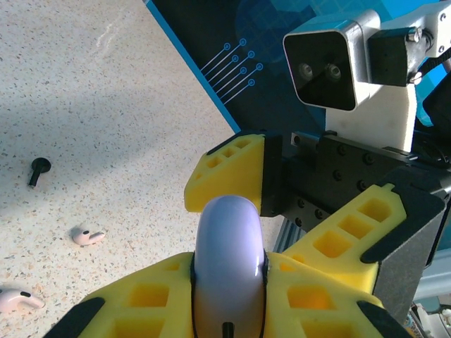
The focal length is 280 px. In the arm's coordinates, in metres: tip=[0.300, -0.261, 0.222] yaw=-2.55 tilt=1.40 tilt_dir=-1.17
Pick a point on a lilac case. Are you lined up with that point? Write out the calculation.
Lilac case: at (229, 260)
Where the gripper would land if lowered straight down: below the image
Offset right in the image ≈ -0.016 m
Offset up in the image ≈ -0.010 m, ignoring height (the point only appears above the landing spot because of the viewpoint)
Image right, in the arm's axes = (cos(yaw), sin(yaw)) = (cos(-2.55), sin(-2.55)) = (-0.830, -0.558)
Image up, in the arm's axes = (-sin(yaw), cos(yaw)) = (0.558, -0.830)
Move = offset right × image right + offset up × image up = -0.016 × (-0.830, -0.558) + (-0.010) × (0.558, -0.830) = (0.008, 0.017) m
New position = tip + move = (0.300, -0.261) + (0.008, 0.017) = (0.308, -0.244) m
Distance to move = √(0.008² + 0.017²) = 0.019 m
Lined up (within 0.02 m)? 0.019 < 0.02, so yes
